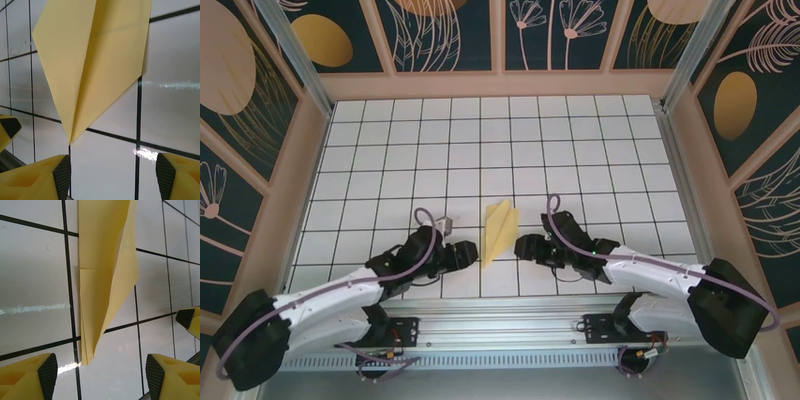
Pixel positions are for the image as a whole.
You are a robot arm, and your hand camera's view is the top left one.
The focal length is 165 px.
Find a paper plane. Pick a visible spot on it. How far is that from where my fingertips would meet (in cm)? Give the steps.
Where the fingertips would meet: at (113, 162), depth ≈ 9.3 cm
Paper plane: at (95, 58), depth ≈ 17.0 cm
Ahead = object depth − fingertip depth = 17.0 − 9.3 = 7.7 cm
Right of the fingertips ≈ -1.7 cm
Down from the fingertips ≈ -7.9 cm
Straight-line distance = √(ahead² + right² + down²) = √(7.7² + (-1.7)² + (-7.9)²) = 11.2 cm
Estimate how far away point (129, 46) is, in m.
0.143
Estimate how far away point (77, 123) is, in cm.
19.2
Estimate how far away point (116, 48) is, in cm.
15.2
